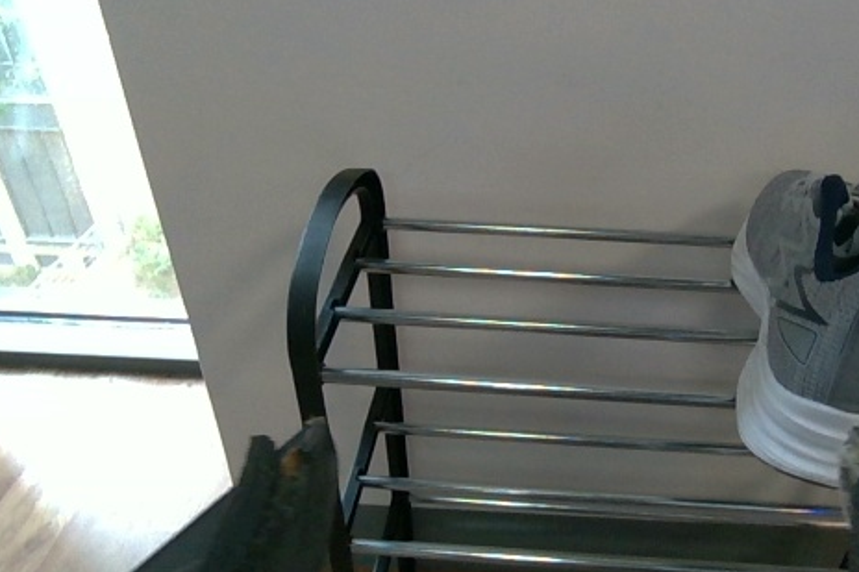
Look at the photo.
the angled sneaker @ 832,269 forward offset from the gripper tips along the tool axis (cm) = 20.0
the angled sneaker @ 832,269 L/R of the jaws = right
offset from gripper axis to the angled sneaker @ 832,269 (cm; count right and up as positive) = [12.7, -8.1]
